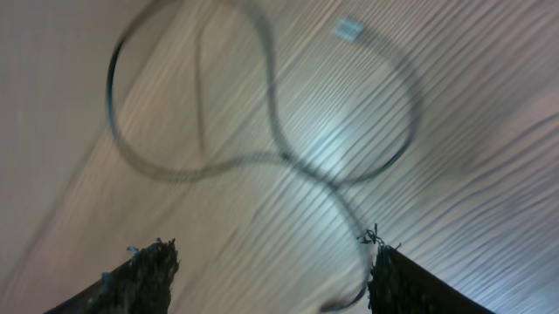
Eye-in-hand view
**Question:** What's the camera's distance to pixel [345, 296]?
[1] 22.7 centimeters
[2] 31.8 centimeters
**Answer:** 2

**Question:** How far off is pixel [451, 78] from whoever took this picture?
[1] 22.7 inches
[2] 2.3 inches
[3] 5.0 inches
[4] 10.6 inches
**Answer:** 4

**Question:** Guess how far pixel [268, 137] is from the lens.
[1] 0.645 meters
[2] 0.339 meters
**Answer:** 2

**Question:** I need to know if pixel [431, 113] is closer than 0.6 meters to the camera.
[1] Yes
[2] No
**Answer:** 1

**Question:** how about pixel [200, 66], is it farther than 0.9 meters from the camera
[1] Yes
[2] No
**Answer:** 2

